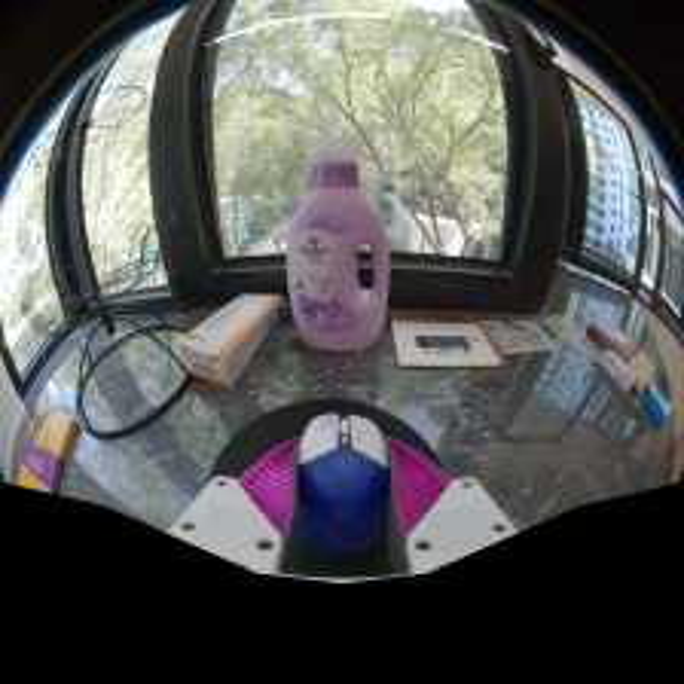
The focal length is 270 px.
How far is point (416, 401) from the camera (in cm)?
28.7
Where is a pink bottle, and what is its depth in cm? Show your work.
Location: (331, 312)
Edges: (288, 242), (386, 242)
Size in pixels = 386 - 288 = 98 px
Physical size ≈ 11.4 cm
Distance from the camera = focal length · physical size / size in pixels = 270 · 11.4 / 98 = 31.4 cm
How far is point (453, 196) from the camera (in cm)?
38.9
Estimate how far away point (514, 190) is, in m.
0.337
